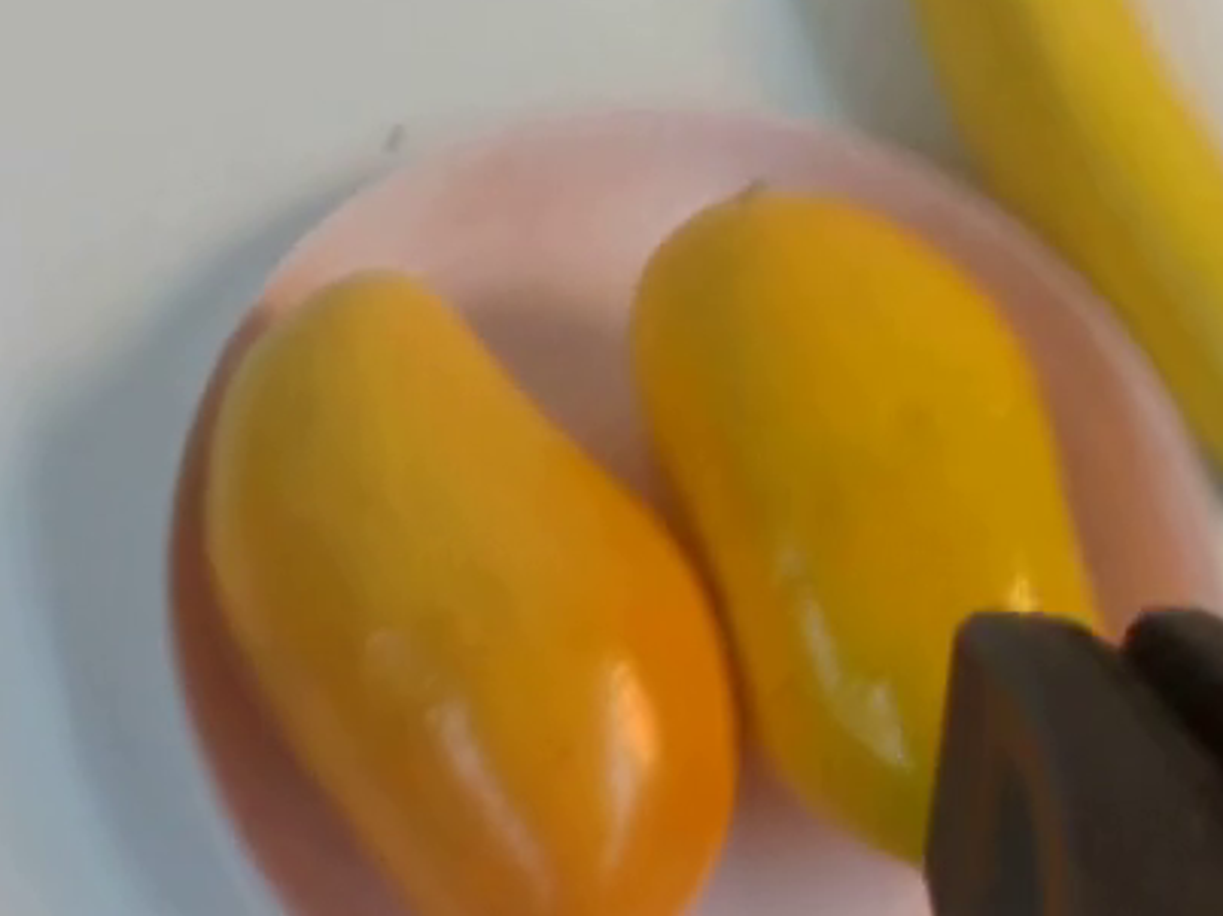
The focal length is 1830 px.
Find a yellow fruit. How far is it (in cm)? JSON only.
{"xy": [853, 470], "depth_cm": 27.9}
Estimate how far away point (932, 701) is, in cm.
26.5
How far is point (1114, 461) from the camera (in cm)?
34.2
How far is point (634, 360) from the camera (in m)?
0.307
